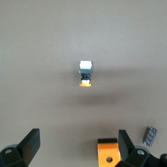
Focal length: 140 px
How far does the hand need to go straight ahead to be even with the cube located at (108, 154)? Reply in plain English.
The approach depth from the fingertips to the cube located at (108, 154) is about 9.8 in.
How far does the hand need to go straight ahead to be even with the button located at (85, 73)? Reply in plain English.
The approach depth from the fingertips to the button located at (85, 73) is about 10.7 in.
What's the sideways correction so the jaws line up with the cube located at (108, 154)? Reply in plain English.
The left-right offset of the cube located at (108, 154) with respect to the end effector is 3.0 in to the right.
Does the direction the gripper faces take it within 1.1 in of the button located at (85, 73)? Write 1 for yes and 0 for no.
0
